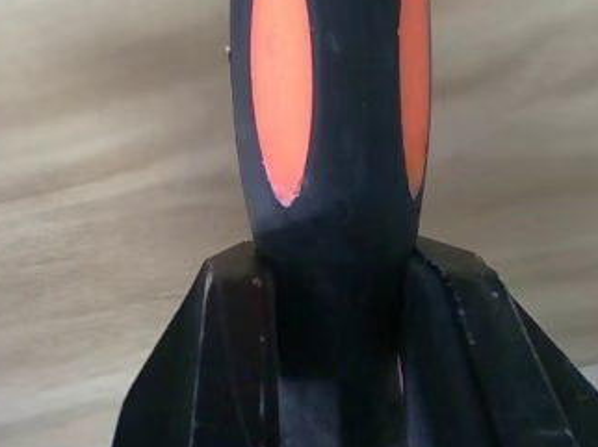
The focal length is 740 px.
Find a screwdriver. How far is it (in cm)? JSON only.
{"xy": [335, 143], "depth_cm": 8.3}
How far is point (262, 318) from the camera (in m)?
0.077
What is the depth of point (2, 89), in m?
0.156
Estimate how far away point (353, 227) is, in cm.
8.5
